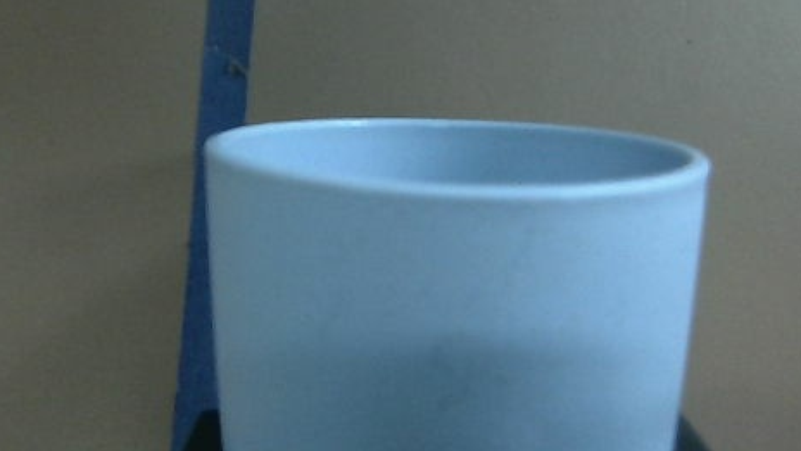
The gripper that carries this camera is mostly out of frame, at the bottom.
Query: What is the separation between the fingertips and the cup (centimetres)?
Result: The gap is 6.0 cm.
